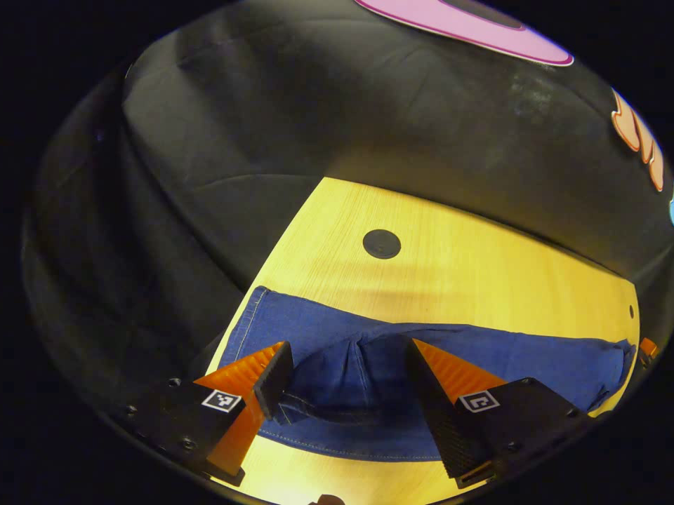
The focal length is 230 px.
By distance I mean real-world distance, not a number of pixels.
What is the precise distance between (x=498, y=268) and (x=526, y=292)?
64 millimetres

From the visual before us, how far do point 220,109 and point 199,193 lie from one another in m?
0.217

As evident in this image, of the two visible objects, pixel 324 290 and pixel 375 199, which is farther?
pixel 375 199

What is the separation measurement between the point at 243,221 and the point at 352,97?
1.237ft

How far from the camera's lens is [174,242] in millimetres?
442

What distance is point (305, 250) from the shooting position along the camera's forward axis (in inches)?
11.22

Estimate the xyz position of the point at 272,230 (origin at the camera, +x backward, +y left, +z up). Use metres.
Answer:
(-0.509, 0.151, 0.059)

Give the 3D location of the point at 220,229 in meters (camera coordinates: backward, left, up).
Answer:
(-0.496, 0.285, 0.066)

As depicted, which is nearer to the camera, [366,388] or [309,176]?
[366,388]

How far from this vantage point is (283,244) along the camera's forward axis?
291mm

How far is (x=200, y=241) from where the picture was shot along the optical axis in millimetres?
511

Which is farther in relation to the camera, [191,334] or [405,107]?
[191,334]

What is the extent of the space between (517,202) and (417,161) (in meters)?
0.172

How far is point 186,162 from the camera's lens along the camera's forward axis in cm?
33.4

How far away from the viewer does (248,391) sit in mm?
80

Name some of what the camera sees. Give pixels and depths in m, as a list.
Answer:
- yellow table [464,266]: 0.266 m
- jeans [394,365]: 0.181 m

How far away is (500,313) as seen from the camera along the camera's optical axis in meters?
0.221

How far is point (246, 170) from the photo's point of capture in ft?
1.226
